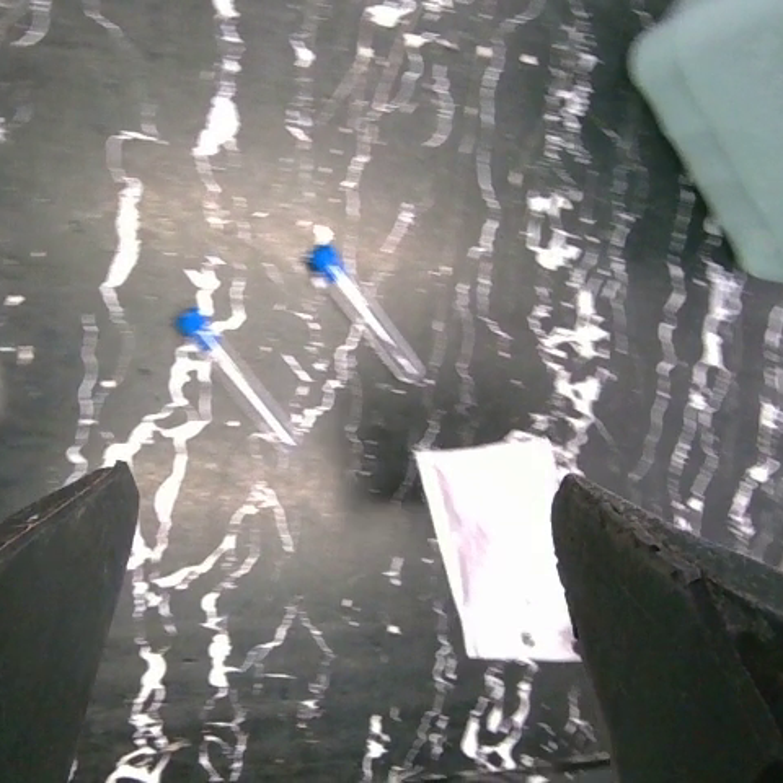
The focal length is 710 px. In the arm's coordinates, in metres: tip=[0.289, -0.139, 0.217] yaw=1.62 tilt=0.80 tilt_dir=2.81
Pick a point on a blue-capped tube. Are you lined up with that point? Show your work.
Blue-capped tube: pixel (196, 327)
Spot straight below the gripper: (190, 378)
Gap right in the image ≈ 0.002 m
Gap up in the image ≈ 0.025 m
Image right, in the arm's axes = (cos(yaw), sin(yaw)) = (cos(1.62), sin(1.62)) = (-0.049, 0.999)
Image up, in the arm's axes = (-sin(yaw), cos(yaw)) = (-0.999, -0.049)
Move = gap right × image right + gap up × image up = 0.002 × (-0.049, 0.999) + 0.025 × (-0.999, -0.049) = (-0.025, 0.001) m
Target = tip + move = (0.289, -0.139) + (-0.025, 0.001) = (0.264, -0.138) m
Length of the move = √((-0.025)² + 0.001²) = 0.025 m
Lined up (within 0.02 m)? 0.025 ≥ 0.02, so no
